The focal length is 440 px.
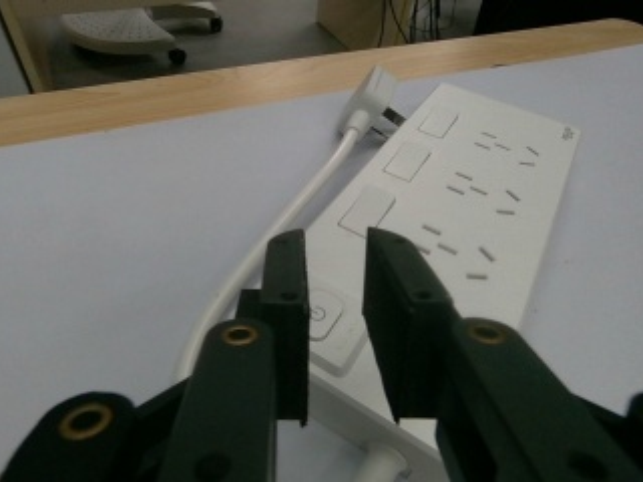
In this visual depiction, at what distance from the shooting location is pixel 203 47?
1.750 m

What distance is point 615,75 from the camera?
37.2 cm

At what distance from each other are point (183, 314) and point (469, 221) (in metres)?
0.125

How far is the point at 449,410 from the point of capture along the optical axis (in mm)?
75

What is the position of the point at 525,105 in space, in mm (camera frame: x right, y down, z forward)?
(145, -97, 321)

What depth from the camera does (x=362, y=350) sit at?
14.2cm

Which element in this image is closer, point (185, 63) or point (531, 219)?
point (531, 219)

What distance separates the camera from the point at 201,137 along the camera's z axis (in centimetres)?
25.3

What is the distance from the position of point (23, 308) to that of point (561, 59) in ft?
1.417

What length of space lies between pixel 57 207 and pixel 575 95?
0.360 metres

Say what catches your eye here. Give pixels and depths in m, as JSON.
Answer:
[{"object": "plug", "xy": [370, 95], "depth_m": 0.243}, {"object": "strip", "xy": [467, 201], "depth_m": 0.199}, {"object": "round switch", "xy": [324, 314], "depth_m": 0.146}]

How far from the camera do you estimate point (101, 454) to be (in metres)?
0.052

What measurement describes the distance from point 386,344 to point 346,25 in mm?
1911

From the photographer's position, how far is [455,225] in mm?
188

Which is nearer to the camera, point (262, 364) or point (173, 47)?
point (262, 364)

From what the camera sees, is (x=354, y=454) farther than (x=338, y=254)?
No

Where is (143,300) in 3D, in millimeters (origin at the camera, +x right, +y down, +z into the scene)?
(-73, 24, 173)

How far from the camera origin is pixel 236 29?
1.903 metres
